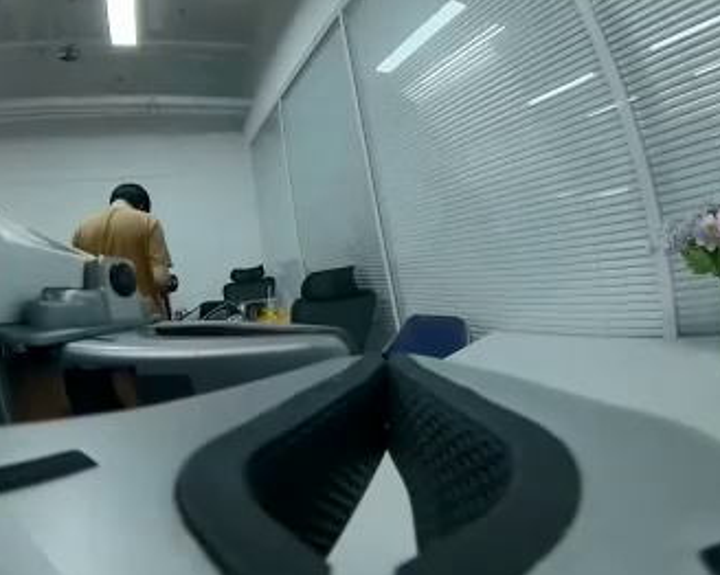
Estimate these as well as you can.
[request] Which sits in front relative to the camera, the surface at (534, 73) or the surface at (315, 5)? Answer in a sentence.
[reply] I'd say the surface at (534, 73).
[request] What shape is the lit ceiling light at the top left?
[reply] It is a long, narrow rectangle.
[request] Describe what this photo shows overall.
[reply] This is an office-like room with pale tables, dark chairs and a glass partition with blinds along the right side. Someone with dark hair stands at the back left, facing away from the camera. Some flowers show at the right edge, and black gripper fingers fill the lower middle.
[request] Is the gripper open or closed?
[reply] The gripper looks closed, with its fingertips meeting.
